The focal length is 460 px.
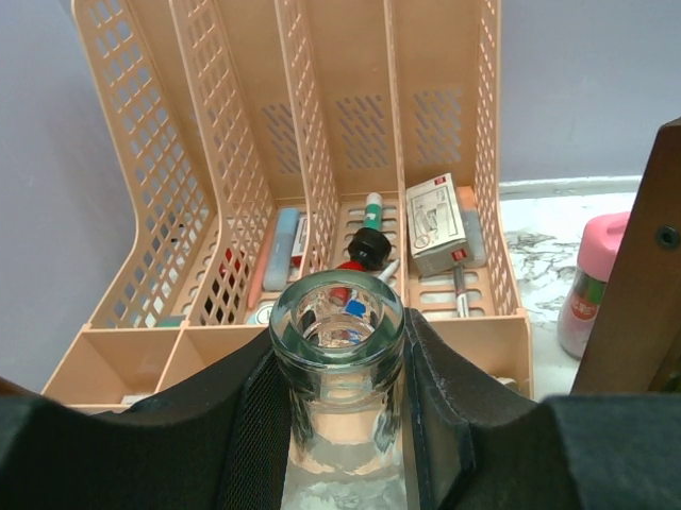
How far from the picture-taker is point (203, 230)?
1.803 feet

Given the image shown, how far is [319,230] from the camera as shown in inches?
17.17

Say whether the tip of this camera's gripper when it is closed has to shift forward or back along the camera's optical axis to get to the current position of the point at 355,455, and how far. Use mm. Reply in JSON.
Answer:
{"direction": "back", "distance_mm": 26}

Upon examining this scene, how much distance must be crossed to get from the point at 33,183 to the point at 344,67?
302 mm

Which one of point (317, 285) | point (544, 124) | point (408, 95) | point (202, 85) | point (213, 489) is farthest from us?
point (544, 124)

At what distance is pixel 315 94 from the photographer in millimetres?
459

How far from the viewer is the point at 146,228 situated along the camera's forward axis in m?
0.44

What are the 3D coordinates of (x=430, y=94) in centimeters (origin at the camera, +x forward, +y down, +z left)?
(46.1, -16.3, -9.2)

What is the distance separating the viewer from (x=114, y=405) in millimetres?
383

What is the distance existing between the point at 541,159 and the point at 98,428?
22.61 inches

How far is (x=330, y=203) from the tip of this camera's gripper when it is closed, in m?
0.36

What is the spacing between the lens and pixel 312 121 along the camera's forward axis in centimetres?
43.9

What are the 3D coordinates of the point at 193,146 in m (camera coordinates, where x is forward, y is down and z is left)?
(0.520, -0.121, 0.161)

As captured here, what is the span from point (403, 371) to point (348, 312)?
0.02 meters

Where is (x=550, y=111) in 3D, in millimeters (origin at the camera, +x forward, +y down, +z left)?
(492, -159, -232)

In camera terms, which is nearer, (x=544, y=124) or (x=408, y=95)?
(x=408, y=95)

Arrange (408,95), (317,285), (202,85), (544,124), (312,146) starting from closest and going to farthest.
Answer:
(317,285)
(202,85)
(312,146)
(408,95)
(544,124)

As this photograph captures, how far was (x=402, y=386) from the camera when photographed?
12.0cm

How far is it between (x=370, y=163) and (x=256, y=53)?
0.16 metres

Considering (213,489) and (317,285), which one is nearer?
(213,489)

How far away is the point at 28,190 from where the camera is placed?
0.42 m

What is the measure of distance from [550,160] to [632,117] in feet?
0.31

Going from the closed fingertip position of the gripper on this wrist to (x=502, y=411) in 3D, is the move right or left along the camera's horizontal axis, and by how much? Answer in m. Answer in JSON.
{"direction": "right", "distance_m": 0.022}

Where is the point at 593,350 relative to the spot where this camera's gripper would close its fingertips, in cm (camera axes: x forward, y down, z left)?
(3.8, 2.0, -10.5)

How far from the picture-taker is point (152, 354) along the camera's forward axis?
36.6cm

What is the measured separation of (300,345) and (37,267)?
40.7 centimetres

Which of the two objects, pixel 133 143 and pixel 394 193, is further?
pixel 394 193
